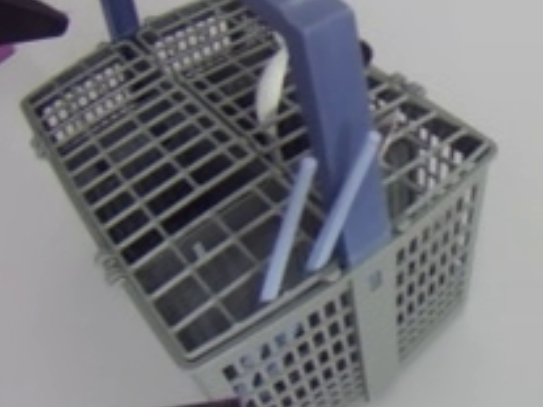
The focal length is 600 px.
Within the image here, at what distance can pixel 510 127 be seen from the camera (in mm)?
407

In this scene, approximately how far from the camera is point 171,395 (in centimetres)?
31.3

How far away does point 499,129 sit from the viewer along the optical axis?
0.407m

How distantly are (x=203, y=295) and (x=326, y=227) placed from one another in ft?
0.177

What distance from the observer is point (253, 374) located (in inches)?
8.26

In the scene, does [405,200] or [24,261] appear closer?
[405,200]

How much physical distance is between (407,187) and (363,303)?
4.7 centimetres

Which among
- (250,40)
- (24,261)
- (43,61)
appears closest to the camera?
(250,40)

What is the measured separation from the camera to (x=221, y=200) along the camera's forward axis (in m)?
0.239

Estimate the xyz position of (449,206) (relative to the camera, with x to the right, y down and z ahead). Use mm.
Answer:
(69, 1, 224)

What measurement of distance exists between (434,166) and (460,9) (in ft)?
1.202

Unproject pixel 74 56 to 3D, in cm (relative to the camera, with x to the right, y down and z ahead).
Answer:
(-21.4, -15.4, 59.7)

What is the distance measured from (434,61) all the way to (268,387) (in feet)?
1.135

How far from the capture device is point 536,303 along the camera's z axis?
12.03 inches

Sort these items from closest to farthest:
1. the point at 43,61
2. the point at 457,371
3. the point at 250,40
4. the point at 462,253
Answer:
the point at 462,253 < the point at 457,371 < the point at 250,40 < the point at 43,61

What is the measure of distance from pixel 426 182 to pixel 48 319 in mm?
264

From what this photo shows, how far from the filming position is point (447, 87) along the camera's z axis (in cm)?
45.0

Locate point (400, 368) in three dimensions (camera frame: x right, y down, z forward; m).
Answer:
(0.065, 0.085, 0.295)

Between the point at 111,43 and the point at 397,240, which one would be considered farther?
the point at 111,43

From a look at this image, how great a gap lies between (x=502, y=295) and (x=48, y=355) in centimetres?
27.6

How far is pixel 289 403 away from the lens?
0.787 feet

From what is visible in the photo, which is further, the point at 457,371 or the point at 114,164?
the point at 457,371

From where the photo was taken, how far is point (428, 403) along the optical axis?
0.919 ft
